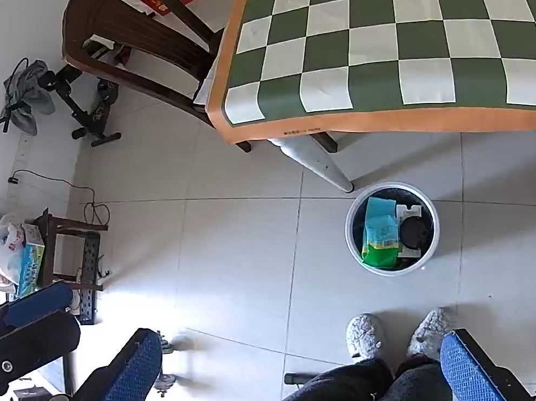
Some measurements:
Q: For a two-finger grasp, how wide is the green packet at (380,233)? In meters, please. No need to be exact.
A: around 0.09 meters
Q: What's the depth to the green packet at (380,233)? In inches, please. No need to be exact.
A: around 34 inches
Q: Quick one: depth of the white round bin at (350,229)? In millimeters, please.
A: around 900 millimeters
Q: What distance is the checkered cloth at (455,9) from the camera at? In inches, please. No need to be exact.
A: around 15 inches
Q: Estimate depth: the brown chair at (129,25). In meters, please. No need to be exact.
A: around 0.75 meters
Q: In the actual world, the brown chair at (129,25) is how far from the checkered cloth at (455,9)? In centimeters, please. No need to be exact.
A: around 87 centimeters
